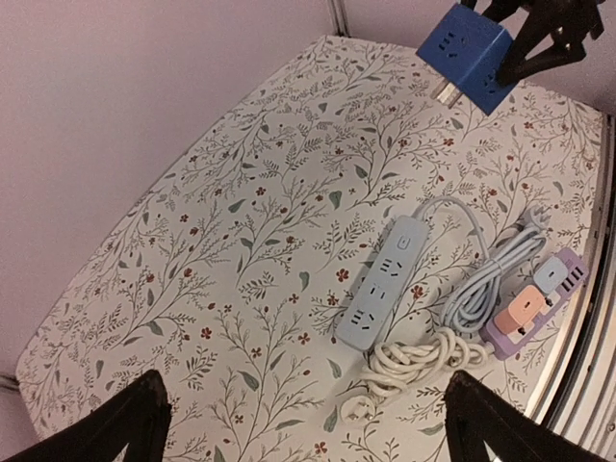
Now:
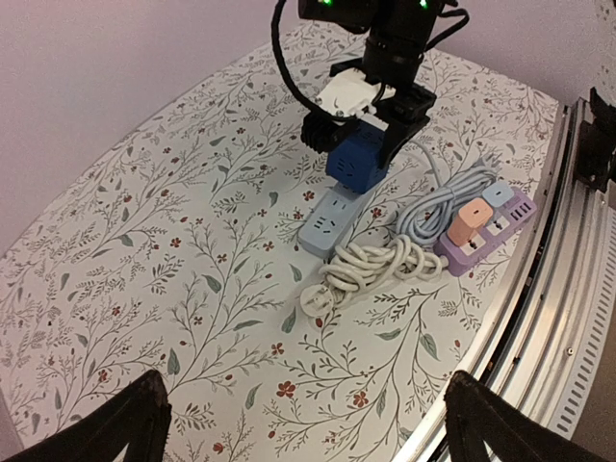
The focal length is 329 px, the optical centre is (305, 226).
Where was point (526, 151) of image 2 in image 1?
[575, 189]
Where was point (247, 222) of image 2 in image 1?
[279, 310]
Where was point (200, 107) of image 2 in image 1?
[214, 160]
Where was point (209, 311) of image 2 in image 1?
[249, 409]
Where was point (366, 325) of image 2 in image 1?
[408, 421]
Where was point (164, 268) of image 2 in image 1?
[197, 361]
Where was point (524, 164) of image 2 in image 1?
[573, 206]
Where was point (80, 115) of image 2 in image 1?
[87, 188]
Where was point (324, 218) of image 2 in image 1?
[362, 312]
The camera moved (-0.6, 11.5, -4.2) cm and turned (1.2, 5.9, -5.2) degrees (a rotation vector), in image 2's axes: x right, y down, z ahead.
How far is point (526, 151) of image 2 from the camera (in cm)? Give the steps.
Same point in image 1: (575, 189)
Lens distortion: too large to triangulate
Depth by eye ≈ 46.2 cm
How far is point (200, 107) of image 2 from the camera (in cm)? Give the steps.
Same point in image 1: (214, 160)
Lens distortion: too large to triangulate
Depth by eye ≈ 62.0 cm
